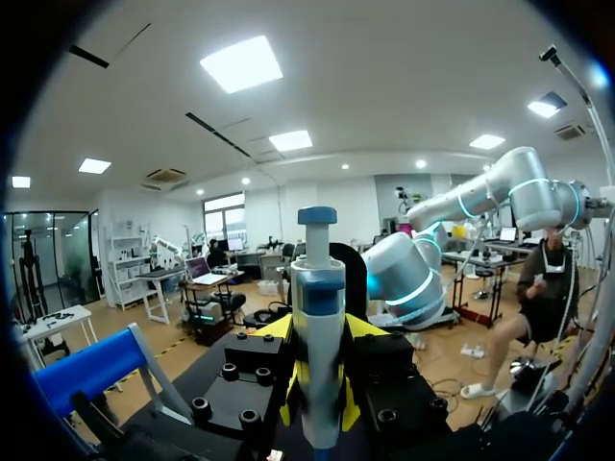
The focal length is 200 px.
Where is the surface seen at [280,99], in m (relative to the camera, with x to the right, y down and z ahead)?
(-0.414, -1.563, 1.843)

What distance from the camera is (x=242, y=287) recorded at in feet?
14.19

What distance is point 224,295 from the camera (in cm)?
263.6

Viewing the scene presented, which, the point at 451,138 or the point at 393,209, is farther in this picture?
the point at 393,209

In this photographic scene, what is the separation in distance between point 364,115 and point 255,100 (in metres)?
1.45

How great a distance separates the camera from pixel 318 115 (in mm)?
2315

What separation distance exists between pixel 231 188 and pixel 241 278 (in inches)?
96.09

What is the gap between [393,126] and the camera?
2.63 m

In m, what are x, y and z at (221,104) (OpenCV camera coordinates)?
(-1.041, -1.479, 1.670)

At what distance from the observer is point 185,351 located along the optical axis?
1634 millimetres

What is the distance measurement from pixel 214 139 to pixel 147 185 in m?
2.33

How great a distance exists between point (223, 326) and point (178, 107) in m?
2.73

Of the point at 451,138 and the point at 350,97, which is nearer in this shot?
the point at 350,97

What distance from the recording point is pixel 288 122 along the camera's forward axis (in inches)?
94.71

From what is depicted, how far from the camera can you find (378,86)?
5.532 ft

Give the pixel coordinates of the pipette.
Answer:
(318, 318)

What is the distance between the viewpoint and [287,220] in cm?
534.7
